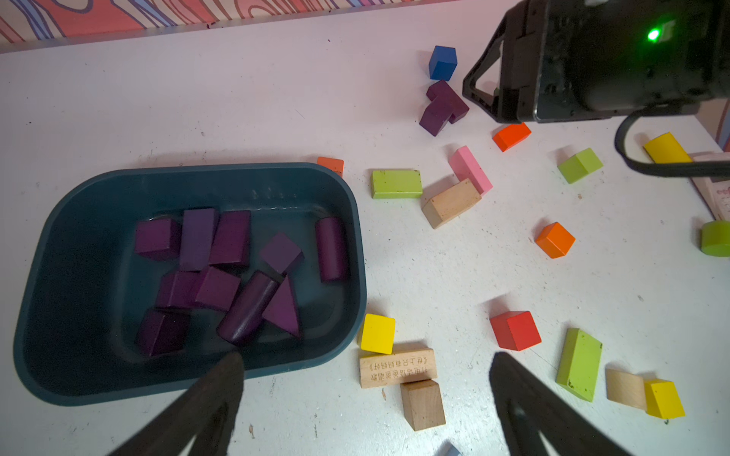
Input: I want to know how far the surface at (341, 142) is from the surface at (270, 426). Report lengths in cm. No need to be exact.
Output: 29
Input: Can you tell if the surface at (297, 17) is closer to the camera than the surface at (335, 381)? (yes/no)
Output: No
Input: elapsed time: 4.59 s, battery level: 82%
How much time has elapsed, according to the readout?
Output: The elapsed time is 4.59 s.
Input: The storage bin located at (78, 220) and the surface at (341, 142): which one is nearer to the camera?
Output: storage bin located at (78, 220)
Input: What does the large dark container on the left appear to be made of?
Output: It appears to be made of plastic.
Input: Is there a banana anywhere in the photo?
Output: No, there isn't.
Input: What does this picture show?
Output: A dark bin holding purple blocks sits on a white surface, with blocks of various colours scattered beside it and part of a black robotic device with a green light at the upper right.
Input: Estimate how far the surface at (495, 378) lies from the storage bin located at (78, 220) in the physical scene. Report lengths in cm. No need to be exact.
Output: 31
